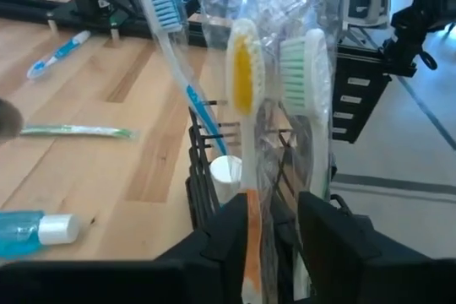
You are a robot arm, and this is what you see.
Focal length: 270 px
the toothbrush at pixel (40, 67) fingertip range - 0.42 meters
fingertip-to-yellow-bristled brush at pixel (244, 49) distance - 0.06 meters
